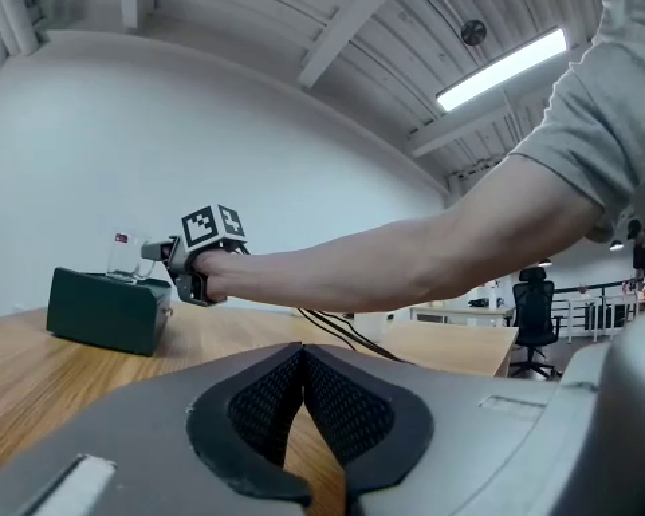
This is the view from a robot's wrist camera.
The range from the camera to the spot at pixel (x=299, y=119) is 150 cm.
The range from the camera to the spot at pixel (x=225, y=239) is 27 cm.
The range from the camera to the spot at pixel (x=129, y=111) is 75 cm.
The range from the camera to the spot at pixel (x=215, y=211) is 26 cm.
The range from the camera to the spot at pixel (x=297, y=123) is 148 cm.
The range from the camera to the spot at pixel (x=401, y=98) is 183 cm.
